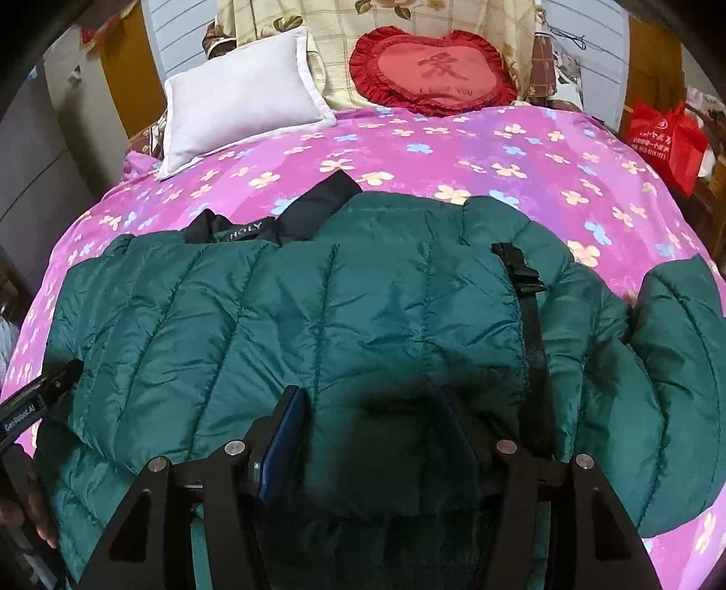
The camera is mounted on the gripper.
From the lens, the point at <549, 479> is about 5.7cm away.
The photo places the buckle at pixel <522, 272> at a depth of 12.3cm.
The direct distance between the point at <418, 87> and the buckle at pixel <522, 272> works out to 69.8cm.
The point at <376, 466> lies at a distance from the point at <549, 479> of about 6.1cm.
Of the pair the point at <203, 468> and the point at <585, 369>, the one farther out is the point at <585, 369>.
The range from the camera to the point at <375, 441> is 9.9cm.
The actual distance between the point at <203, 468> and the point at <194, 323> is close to 8.7cm.
